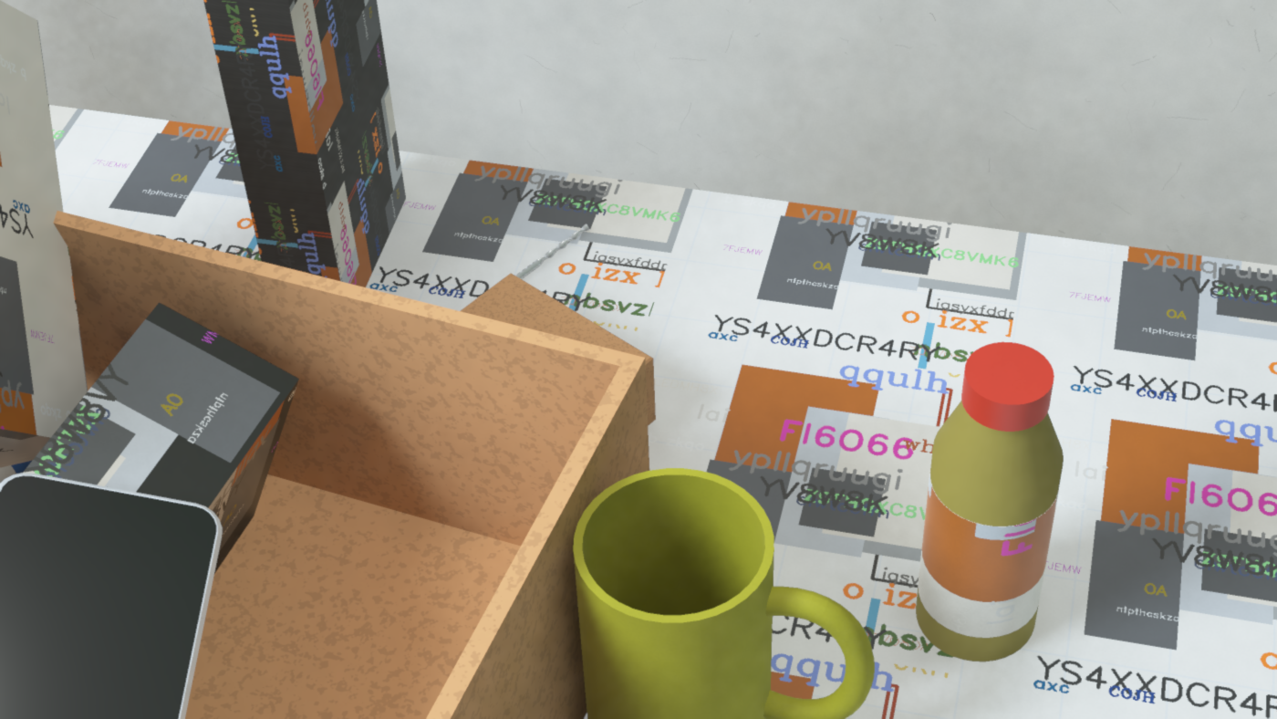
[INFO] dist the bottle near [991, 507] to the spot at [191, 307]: 31.2 cm.
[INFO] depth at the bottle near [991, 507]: 69.1 cm.
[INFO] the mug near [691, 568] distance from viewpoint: 71.9 cm.
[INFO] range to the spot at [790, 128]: 124.9 cm.
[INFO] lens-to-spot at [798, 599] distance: 66.1 cm.
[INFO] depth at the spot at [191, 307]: 76.9 cm.
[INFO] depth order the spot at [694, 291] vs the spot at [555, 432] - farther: The spot at [694, 291].
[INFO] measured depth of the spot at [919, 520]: 80.3 cm.
